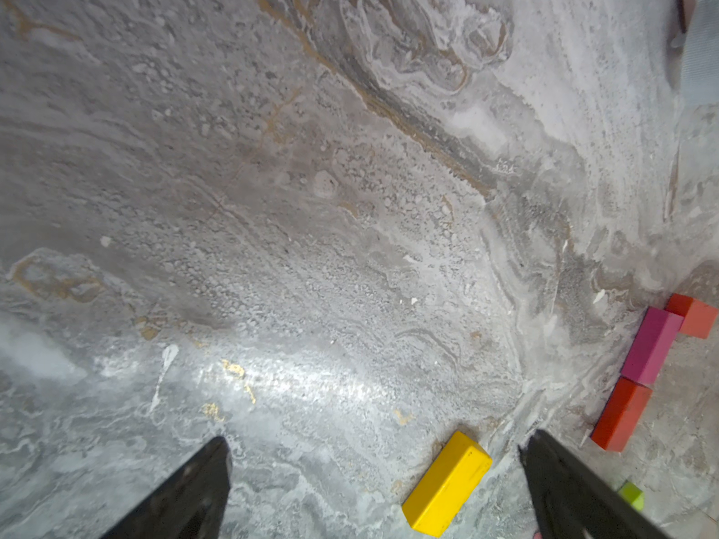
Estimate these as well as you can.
Query: What is the forward (approach-axis) distance from the jaw tips to the yellow block located at (457, 469)? Measure in millimeters.
Result: 53 millimeters
Query: Check: the red block located at (625, 407) lies to the left of the end effector? (Y/N)
Result: N
Query: Tell the distance of the fingers tips to the pink block located at (661, 323). Measure in millimeters.
Result: 277 millimeters
Query: Give the two-axis move, ignoring depth, that centers the gripper on the yellow block located at (457, 469). Measure in millimeters.
Result: 48 millimeters to the right, 97 millimeters down
